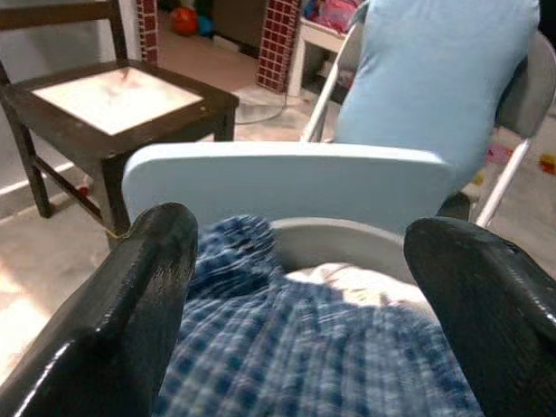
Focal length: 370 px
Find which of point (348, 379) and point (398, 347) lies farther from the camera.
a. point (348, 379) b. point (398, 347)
b. point (398, 347)
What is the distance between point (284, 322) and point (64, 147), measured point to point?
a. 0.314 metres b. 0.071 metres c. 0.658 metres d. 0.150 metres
c. 0.658 metres
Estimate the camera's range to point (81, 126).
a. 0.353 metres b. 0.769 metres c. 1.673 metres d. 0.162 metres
b. 0.769 metres
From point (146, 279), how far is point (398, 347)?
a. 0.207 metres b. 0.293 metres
b. 0.293 metres
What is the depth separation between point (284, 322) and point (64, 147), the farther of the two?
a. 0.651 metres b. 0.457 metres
b. 0.457 metres
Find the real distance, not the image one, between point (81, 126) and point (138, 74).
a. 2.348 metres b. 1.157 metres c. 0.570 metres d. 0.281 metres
d. 0.281 metres
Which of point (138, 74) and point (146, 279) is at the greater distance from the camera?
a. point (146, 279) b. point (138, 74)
b. point (138, 74)
